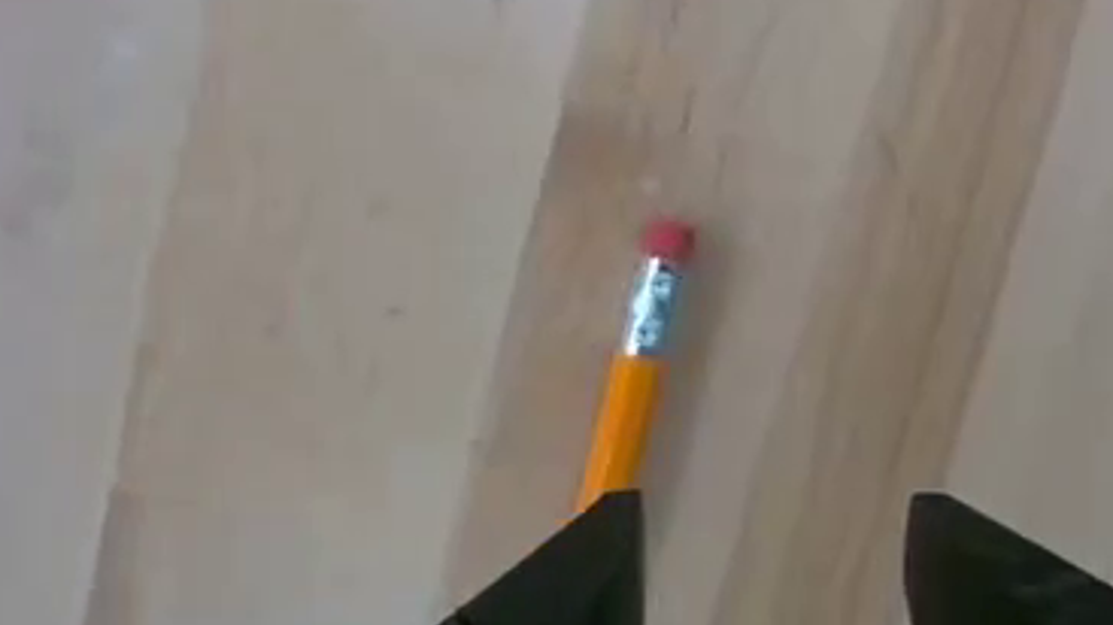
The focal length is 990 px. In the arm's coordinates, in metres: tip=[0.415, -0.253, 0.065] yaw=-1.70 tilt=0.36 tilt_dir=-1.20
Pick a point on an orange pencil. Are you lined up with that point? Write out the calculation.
Orange pencil: at (626, 420)
Spot straight below the gripper: (685, 456)
Error right in the picture ≈ -0.009 m
Error up in the picture ≈ 0.007 m
Picture right, in the arm's axes = (cos(yaw), sin(yaw)) = (cos(-1.70), sin(-1.70)) = (-0.129, -0.992)
Picture up, in the arm's axes = (-sin(yaw), cos(yaw)) = (0.992, -0.129)
Move = error right × picture right + error up × picture up = -0.009 × (-0.129, -0.992) + 0.007 × (0.992, -0.129) = (0.008, 0.008) m
Goal = tip + move = (0.415, -0.253) + (0.008, 0.008) = (0.423, -0.245) m
Distance to move = √(0.008² + 0.008²) = 0.011 m
Lined up (within 0.02 m)? 0.011 < 0.02, so yes
